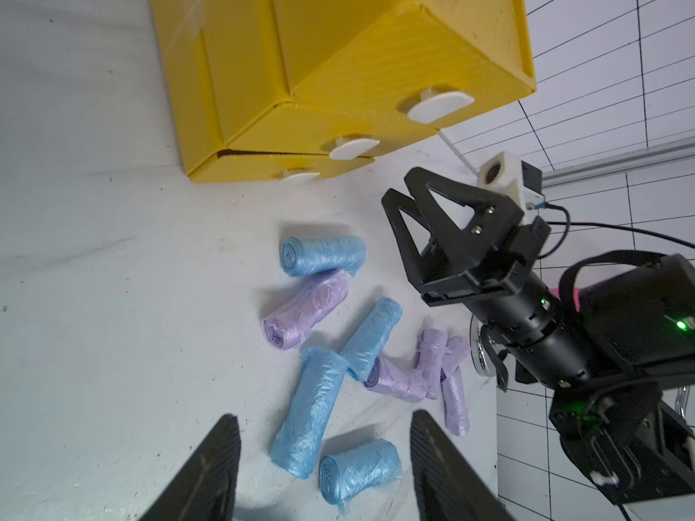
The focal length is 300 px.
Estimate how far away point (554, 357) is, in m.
0.235
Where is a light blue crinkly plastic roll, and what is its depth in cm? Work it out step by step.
Pixel: (296, 446)
Edge pixels: (290, 406), (328, 418)
Apparent size = √((328 − 290)² + (418 − 406)²) = 40 px
Physical size ≈ 4.1 cm
Depth = focal length × physical size ÷ apparent size = 300 × 4.1 ÷ 40 = 30.8 cm
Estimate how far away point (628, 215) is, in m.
0.643
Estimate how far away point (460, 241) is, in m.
0.214
